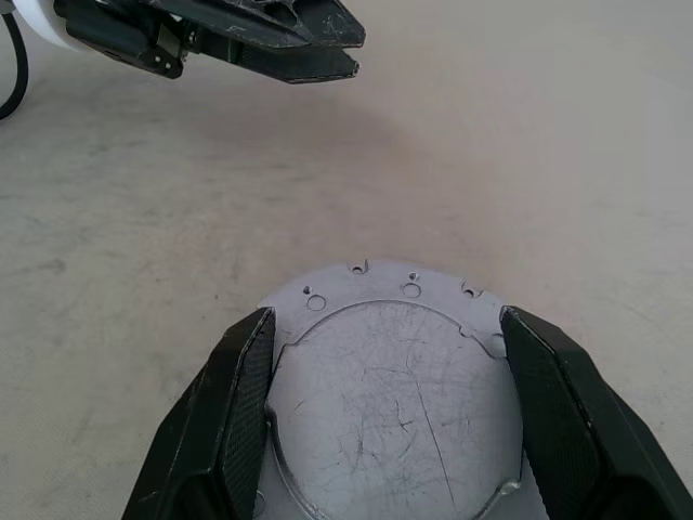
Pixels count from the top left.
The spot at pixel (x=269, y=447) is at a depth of 3.6 inches.
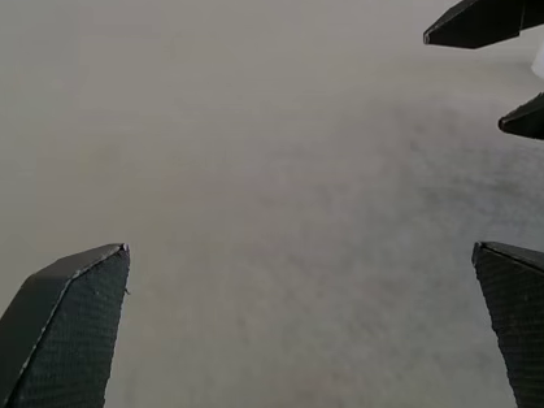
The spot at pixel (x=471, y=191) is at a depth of 10.1 inches.
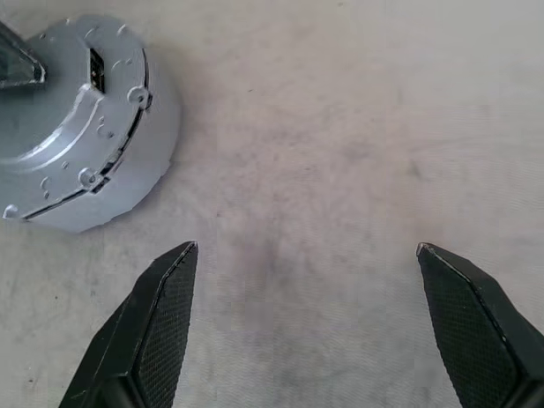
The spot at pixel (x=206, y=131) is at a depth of 6.3 inches.
